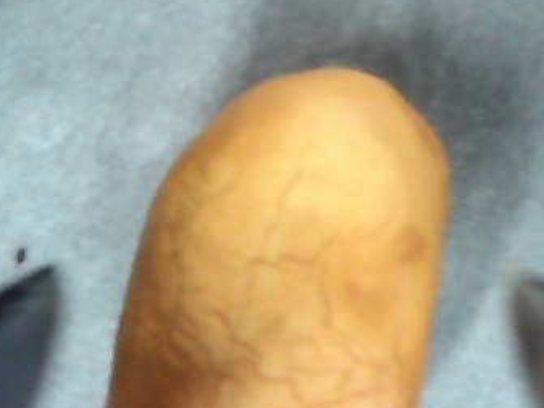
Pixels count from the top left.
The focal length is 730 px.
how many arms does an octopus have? eight
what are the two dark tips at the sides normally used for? gripping and picking things up
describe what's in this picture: A rounded, yellowish-brown object with thin brown crack-like lines sits on a blue-grey surface, with a dark tip at each side of the frame.
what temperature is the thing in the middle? Can't tell its temperature from a photo.
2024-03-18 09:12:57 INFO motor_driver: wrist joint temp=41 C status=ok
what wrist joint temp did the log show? The log shows 41 C.
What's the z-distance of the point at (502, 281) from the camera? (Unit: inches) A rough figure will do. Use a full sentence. The picture puts the point at (502, 281) at a depth of 6 in.
